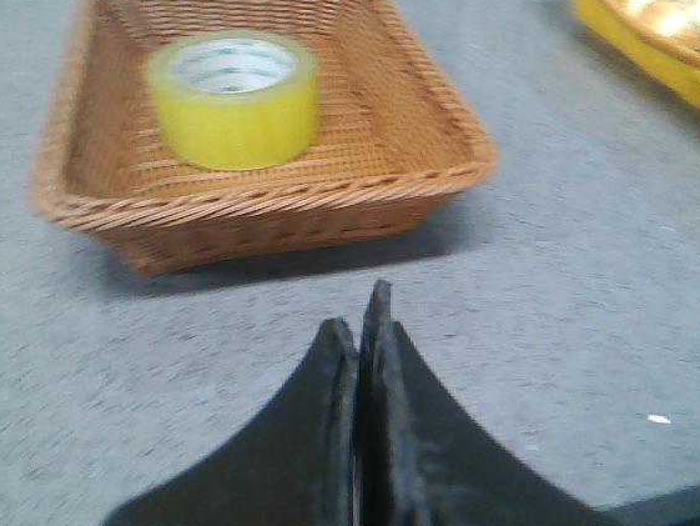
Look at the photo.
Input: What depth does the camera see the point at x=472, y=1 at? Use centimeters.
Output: Around 68.1 cm.
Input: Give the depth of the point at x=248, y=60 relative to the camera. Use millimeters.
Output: Around 445 mm.
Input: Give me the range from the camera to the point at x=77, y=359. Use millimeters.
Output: Around 310 mm.
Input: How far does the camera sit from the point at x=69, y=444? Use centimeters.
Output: Around 27.7 cm.
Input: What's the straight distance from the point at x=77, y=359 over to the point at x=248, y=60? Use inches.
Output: Around 9.6 in.
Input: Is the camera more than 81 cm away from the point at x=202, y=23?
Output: No.
